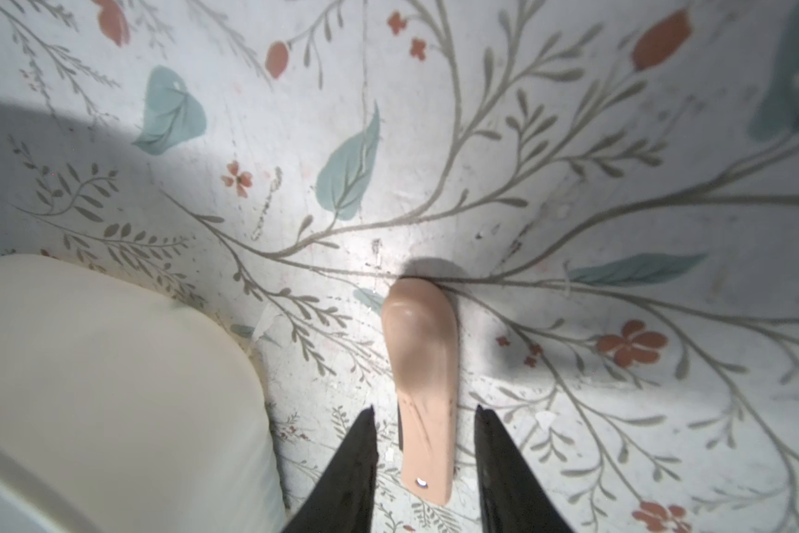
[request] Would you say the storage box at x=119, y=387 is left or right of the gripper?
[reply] Left.
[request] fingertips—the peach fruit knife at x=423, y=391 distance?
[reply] 10mm.
